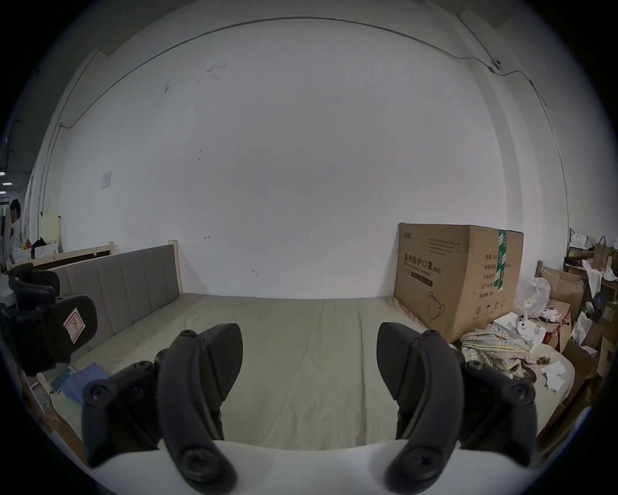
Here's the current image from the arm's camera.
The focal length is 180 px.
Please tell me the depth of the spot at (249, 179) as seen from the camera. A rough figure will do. Estimated at 41in.
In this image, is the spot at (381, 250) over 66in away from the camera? No
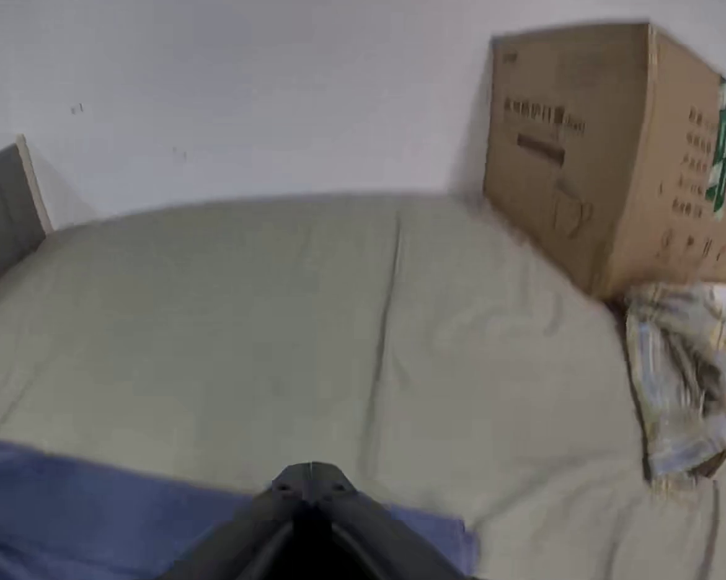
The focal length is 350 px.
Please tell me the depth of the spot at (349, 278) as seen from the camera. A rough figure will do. Estimated at 23in.
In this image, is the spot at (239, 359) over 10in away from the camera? Yes
